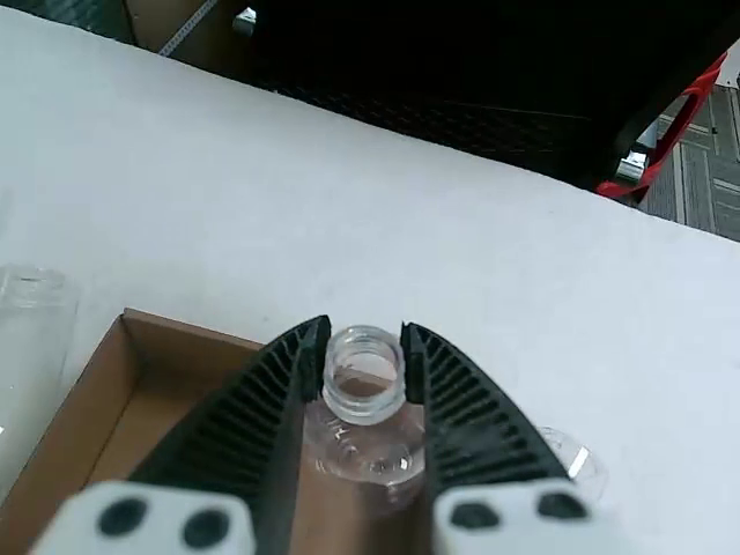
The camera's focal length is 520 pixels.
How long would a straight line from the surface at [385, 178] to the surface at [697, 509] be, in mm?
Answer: about 281 millimetres
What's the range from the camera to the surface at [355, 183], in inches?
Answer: about 15 inches
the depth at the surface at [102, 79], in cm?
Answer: about 41 centimetres
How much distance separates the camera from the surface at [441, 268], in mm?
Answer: about 348 millimetres
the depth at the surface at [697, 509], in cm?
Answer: about 27 centimetres
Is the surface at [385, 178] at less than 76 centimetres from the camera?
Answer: yes
